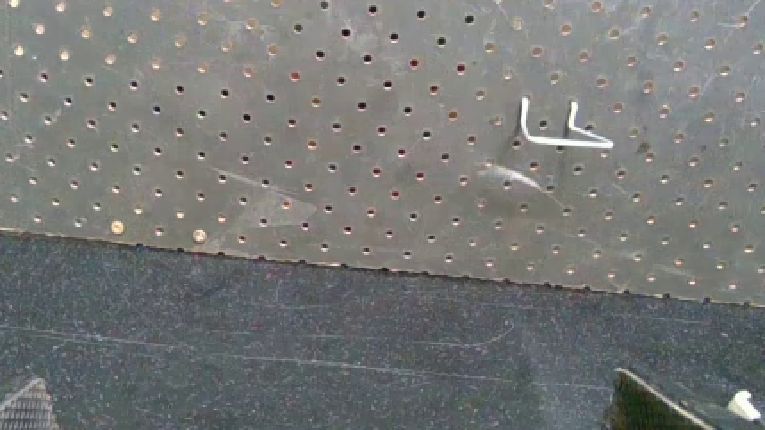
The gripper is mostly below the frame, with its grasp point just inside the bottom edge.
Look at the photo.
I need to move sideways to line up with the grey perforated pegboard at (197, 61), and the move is 8.4 cm left.
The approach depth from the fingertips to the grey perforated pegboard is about 24.7 cm.
